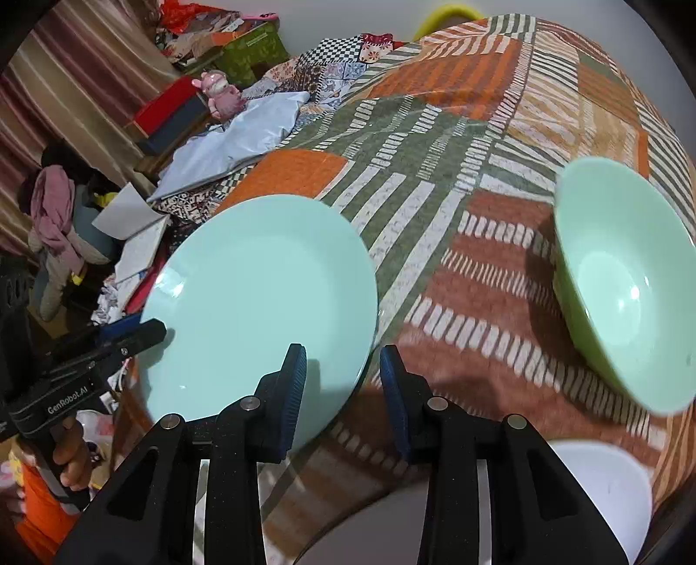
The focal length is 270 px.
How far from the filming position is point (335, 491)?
0.334ft

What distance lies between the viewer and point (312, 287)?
15.3 centimetres

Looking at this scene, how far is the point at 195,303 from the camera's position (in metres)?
0.174

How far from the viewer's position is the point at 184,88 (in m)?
0.622

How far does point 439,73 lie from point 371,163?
7.37 inches

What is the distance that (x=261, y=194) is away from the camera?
217mm

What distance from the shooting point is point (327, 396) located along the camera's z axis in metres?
0.120

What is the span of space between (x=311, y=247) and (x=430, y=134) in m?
0.150

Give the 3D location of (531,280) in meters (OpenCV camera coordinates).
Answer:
(0.102, -0.004, 0.117)

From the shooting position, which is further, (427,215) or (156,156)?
(156,156)

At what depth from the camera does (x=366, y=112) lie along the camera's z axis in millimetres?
238

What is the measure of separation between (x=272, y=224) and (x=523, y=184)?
18.6cm

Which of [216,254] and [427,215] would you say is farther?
[216,254]

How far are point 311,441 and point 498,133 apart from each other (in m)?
0.285

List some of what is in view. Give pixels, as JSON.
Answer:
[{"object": "white dish", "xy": [600, 492]}, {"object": "light green bowl", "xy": [623, 286]}]

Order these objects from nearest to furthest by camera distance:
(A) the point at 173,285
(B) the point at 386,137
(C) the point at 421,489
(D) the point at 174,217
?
(C) the point at 421,489 → (A) the point at 173,285 → (B) the point at 386,137 → (D) the point at 174,217

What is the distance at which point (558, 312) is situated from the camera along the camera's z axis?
0.342 feet

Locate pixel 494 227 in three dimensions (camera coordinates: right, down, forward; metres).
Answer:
(0.094, -0.037, 0.141)
